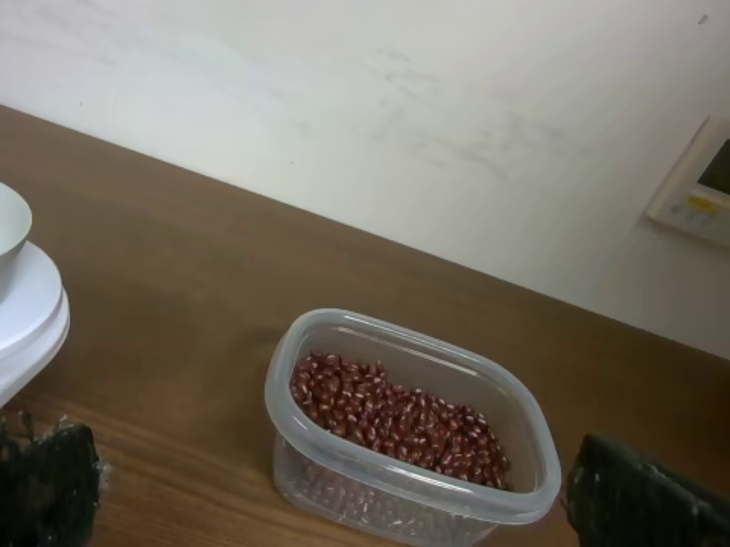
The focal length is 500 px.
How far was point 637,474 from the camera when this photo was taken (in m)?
0.078

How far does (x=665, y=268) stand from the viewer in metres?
0.636

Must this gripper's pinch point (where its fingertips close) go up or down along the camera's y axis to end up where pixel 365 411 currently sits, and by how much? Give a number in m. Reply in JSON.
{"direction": "down", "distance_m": 0.043}

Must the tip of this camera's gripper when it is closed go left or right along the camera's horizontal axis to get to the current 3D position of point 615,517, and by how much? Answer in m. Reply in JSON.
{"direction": "right", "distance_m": 0.046}

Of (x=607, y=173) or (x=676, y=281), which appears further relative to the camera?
(x=676, y=281)

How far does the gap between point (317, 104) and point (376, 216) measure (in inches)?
6.05

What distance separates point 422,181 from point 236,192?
226mm

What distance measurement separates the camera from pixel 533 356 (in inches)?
20.14

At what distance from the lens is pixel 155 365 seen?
321mm

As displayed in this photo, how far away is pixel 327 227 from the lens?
1.978 feet

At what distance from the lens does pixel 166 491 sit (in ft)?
0.828

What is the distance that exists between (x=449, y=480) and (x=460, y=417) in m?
0.088

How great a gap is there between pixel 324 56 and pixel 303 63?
0.97 inches

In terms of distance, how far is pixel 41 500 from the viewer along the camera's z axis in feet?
0.241

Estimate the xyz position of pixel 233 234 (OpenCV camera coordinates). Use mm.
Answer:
(-137, -40, 507)

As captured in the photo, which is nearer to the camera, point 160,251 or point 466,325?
point 160,251

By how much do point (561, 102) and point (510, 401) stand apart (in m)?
0.383

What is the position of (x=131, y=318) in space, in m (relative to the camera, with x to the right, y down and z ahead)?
(-0.169, 0.033, 0.349)

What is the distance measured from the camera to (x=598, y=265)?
63.9 centimetres

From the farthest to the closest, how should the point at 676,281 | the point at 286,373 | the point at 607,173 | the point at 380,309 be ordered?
the point at 676,281
the point at 607,173
the point at 380,309
the point at 286,373

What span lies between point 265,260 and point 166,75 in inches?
10.37

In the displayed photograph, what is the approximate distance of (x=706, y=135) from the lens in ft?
1.806

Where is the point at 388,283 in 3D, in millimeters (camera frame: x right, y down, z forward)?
(24, 11, 534)

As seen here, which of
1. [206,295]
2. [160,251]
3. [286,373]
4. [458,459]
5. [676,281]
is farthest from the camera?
[676,281]

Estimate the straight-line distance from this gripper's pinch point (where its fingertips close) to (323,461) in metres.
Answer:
0.139

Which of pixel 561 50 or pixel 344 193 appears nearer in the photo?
pixel 561 50

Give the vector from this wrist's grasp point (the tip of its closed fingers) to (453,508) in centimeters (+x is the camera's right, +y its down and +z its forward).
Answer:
(4.6, 7.4, 13.5)
